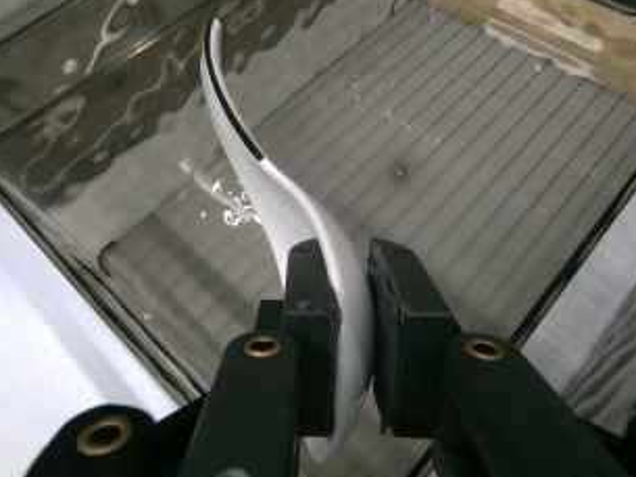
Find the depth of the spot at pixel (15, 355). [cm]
Roughly 18.3 cm from the viewpoint.
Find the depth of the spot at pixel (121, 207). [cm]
Roughly 19.7 cm from the viewpoint.
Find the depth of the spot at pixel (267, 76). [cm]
Roughly 22.2 cm from the viewpoint.
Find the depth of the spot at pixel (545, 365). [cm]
Roughly 17.4 cm from the viewpoint.
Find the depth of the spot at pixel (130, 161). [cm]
Roughly 18.4 cm from the viewpoint.
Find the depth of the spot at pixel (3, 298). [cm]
Roughly 19.6 cm from the viewpoint.
